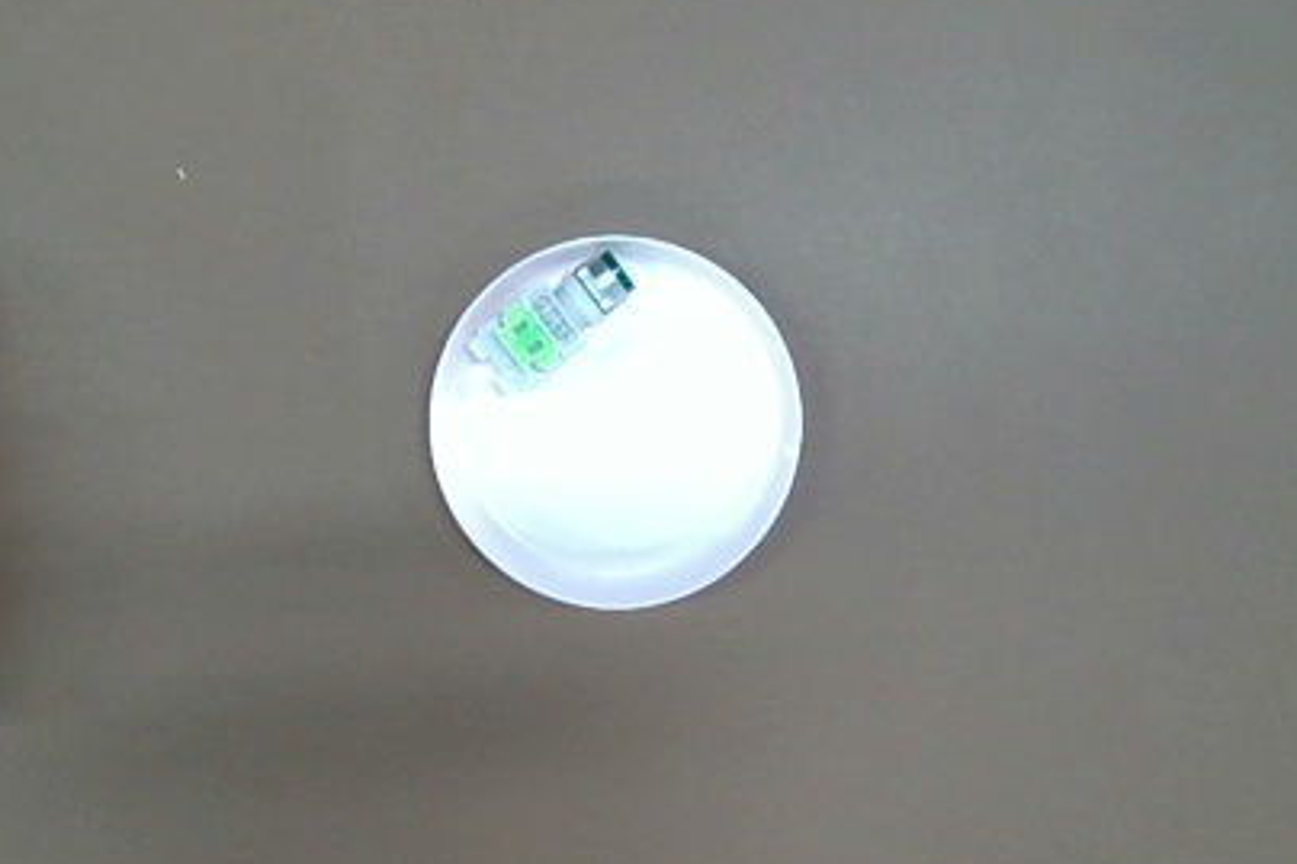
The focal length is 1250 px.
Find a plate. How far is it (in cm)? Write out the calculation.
Location: (624, 480)
Edge pixels: (616, 236), (616, 608)
Span in pixels = 608 - 236 = 372 px
Real span ≈ 18.3 cm
Distance from the camera = focal length × real span / span in pixels = 1250 × 18.3 / 372 = 61.5 cm
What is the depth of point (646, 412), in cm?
62.1
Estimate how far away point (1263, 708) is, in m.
0.64
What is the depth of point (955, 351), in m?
0.62
